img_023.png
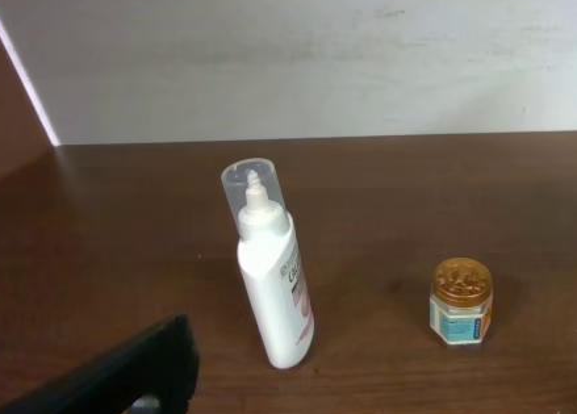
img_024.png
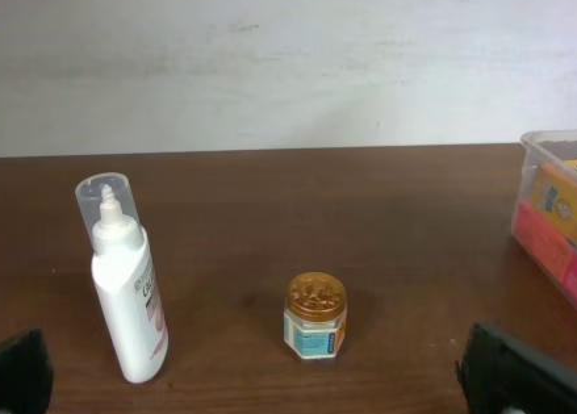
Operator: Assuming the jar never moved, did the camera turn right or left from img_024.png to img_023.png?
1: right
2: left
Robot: 2
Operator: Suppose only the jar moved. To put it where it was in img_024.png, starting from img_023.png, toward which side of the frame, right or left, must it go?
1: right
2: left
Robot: 2
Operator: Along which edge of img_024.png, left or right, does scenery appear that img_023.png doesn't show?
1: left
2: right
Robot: 2
